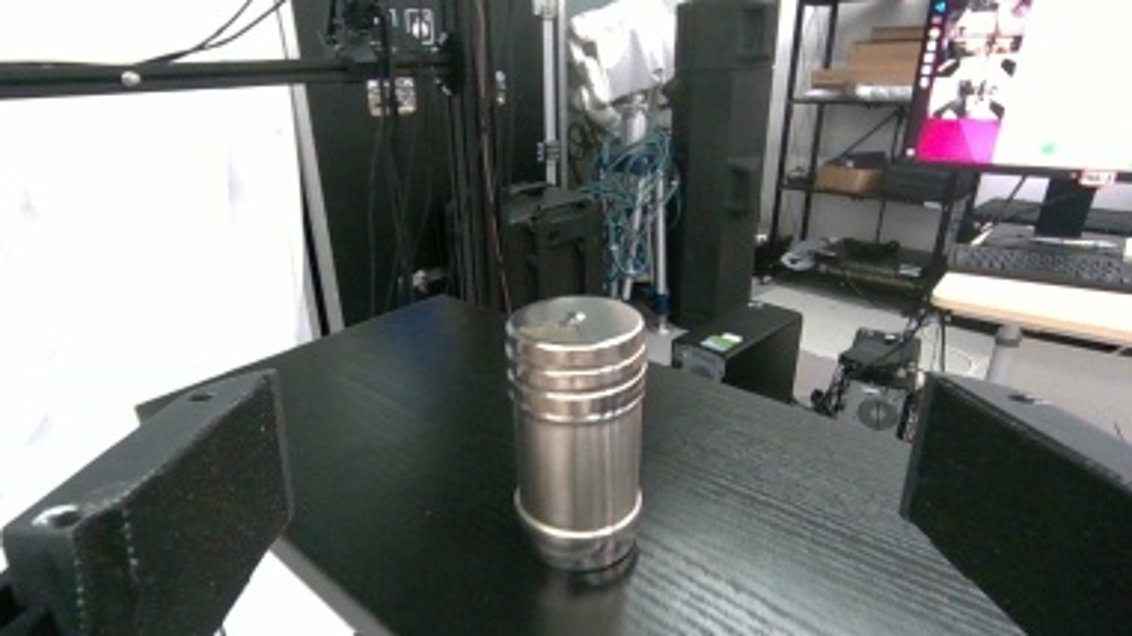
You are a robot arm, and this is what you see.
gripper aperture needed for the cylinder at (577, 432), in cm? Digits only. 3.8
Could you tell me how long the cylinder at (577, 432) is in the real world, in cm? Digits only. 8.7
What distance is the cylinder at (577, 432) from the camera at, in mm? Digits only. 185
